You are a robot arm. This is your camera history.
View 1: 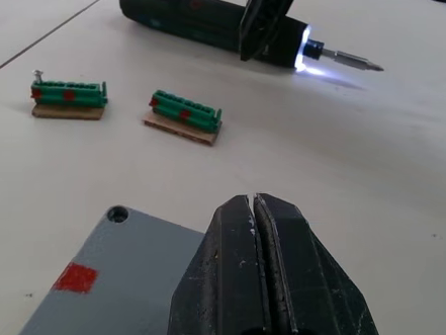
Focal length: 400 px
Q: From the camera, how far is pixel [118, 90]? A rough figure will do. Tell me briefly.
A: Pixel [118, 90] appears at a camera distance of 30 cm.
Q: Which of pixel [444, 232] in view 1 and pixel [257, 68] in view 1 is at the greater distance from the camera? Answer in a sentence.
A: Measured from the camera, the farther of pixel [444, 232] in view 1 and pixel [257, 68] in view 1 is pixel [257, 68] in view 1.
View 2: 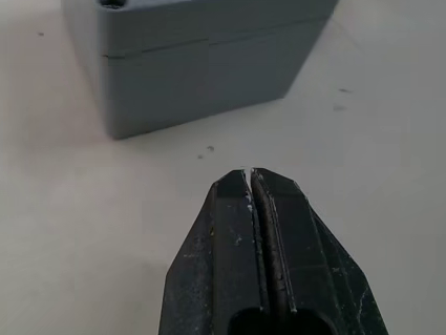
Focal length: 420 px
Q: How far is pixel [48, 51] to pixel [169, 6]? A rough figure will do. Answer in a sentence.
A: In the real scene, pixel [48, 51] and pixel [169, 6] are separated by 7 cm, point to point.
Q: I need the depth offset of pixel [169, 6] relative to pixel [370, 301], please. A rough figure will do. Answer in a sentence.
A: From the viewpoint, pixel [169, 6] is farther than pixel [370, 301] by approximately 4 cm.
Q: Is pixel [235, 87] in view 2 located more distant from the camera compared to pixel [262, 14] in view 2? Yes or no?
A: yes
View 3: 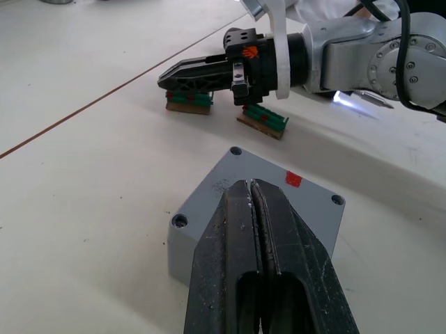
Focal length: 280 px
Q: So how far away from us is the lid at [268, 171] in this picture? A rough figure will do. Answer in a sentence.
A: The lid at [268, 171] appears at a camera distance of 17 cm.
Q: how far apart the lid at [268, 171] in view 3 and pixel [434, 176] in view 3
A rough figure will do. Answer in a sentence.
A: A string stretched from the lid at [268, 171] in view 3 to pixel [434, 176] in view 3 would measure 23 cm.
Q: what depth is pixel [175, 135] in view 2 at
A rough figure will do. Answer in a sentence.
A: In camera coordinates, pixel [175, 135] in view 2 has a depth of 15 cm.
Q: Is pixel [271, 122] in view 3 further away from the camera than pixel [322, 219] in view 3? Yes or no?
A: yes
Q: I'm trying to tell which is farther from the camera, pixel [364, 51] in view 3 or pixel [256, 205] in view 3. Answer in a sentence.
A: Checking pixel [364, 51] in view 3 against pixel [256, 205] in view 3, the farther from the camera turns out to be pixel [364, 51] in view 3.
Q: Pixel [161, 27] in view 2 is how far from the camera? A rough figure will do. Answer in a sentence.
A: The camera is separated from pixel [161, 27] in view 2 by 11 cm.
